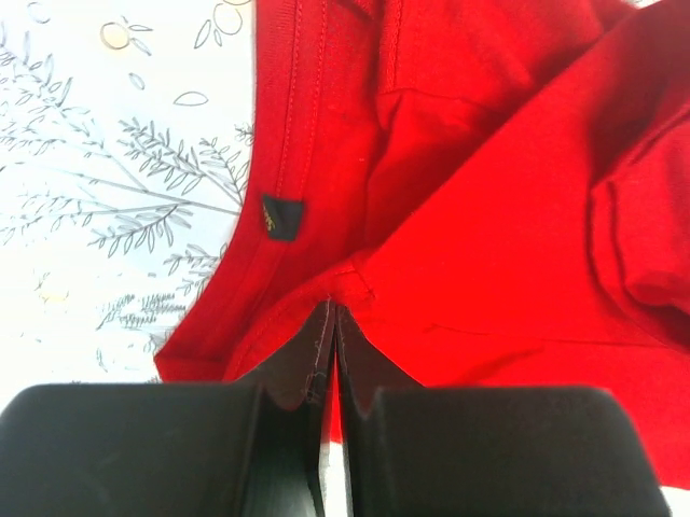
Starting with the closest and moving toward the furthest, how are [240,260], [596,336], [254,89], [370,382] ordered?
[370,382]
[254,89]
[240,260]
[596,336]

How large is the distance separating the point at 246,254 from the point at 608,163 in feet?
0.475

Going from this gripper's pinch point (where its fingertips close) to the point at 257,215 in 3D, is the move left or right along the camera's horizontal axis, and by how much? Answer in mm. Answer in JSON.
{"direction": "left", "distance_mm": 29}

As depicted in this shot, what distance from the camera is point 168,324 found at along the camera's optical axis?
17.7 centimetres

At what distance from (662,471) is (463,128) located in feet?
0.740

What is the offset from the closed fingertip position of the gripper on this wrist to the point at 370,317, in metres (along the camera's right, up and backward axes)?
(0.016, -0.005, -0.031)

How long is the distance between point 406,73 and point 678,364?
7.59 inches

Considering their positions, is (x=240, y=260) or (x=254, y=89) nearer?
(x=254, y=89)

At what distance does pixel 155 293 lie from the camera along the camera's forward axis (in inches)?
6.74

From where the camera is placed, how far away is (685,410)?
0.212 meters

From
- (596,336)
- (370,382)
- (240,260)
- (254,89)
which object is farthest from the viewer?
(596,336)

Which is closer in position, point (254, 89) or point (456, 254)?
point (254, 89)

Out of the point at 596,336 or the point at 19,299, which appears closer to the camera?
the point at 19,299

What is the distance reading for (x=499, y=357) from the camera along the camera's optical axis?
19.8cm

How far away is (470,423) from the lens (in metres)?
0.032

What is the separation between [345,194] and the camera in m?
0.164

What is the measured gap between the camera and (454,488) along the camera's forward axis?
0.097 ft

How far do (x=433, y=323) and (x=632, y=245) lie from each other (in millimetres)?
88

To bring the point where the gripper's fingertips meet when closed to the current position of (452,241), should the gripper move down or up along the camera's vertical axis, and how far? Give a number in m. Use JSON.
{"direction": "up", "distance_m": 0.026}

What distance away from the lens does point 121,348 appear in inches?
7.01

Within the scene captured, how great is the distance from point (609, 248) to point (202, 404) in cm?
19.1

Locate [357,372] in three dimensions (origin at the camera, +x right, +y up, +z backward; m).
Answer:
(0.004, -0.022, -0.086)

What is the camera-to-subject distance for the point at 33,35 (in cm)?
13.3

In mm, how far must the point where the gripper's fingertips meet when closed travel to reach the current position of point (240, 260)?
46

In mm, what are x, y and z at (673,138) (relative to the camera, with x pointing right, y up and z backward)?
(121, 45, -150)

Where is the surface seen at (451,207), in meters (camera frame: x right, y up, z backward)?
(0.044, 0.021, -0.162)

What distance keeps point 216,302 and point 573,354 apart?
0.167 metres
